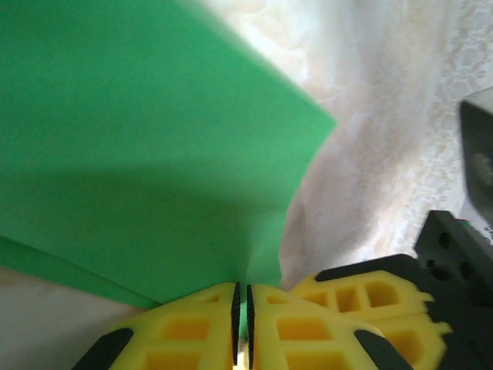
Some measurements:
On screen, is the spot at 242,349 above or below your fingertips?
Below
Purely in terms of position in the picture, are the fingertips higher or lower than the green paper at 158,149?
Lower
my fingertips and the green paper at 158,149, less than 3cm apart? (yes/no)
No
